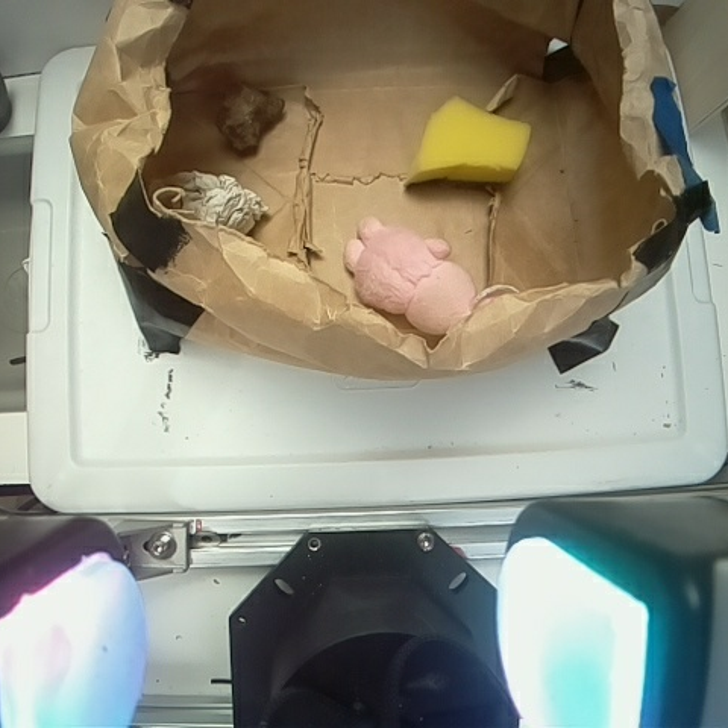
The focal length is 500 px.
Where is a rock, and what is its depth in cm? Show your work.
Position in the image: (249, 116)
Edge pixels: (228, 141), (266, 91)
Apparent span = √((266 − 228)² + (141 − 91)²) = 63 px
True span ≈ 3.6 cm
Distance = focal length × true span ÷ apparent span = 500 × 3.6 ÷ 63 = 28.6 cm
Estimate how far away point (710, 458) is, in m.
0.266
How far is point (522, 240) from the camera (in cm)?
28.2
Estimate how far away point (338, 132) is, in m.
0.296
